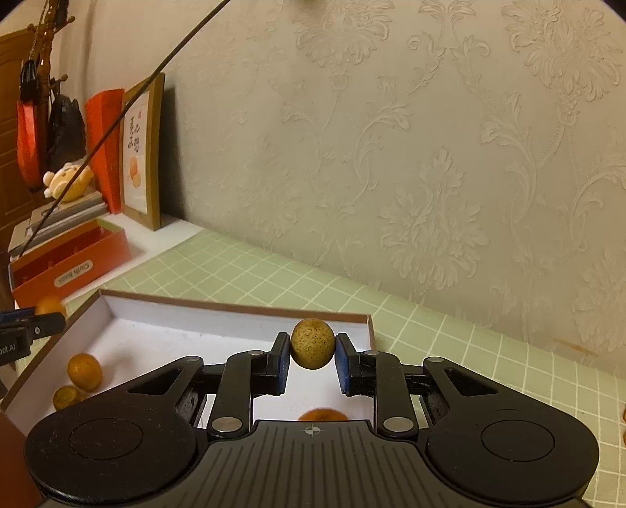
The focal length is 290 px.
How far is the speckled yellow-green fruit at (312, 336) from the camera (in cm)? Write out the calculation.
Physical span ≈ 2.4 cm
Opposite edges: (312, 318), (312, 369)
Span in the image = 369 − 318 = 51 px
Depth = focal length × physical span / span in the image = 290 × 2.4 / 51 = 13.6 cm
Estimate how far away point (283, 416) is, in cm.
21.7
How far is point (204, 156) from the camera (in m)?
0.508
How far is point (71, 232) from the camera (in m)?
0.466
